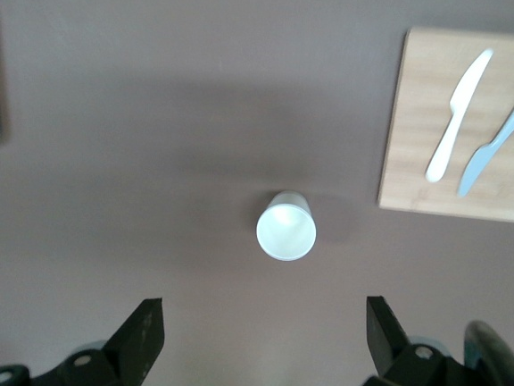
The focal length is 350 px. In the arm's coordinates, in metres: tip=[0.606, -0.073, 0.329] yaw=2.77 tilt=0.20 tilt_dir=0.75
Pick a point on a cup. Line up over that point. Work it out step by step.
Cup: at (286, 244)
Going straight down, the gripper lands at: (298, 148)
Gap right in the picture ≈ -0.013 m
Gap up in the picture ≈ -0.123 m
Picture right, in the arm's axes = (cos(yaw), sin(yaw)) = (cos(2.77), sin(2.77)) = (-0.932, 0.363)
Picture up, in the arm's axes = (-sin(yaw), cos(yaw)) = (-0.363, -0.932)
Move = gap right × picture right + gap up × picture up = -0.013 × (-0.932, 0.363) + (-0.123) × (-0.363, -0.932) = (0.057, 0.110) m
Goal = tip + move = (0.606, -0.073) + (0.057, 0.110) = (0.663, 0.037) m
Distance to move = √(0.057² + 0.110²) = 0.124 m
Lined up already (within 0.02 m)? 0.124 ≥ 0.02, so no
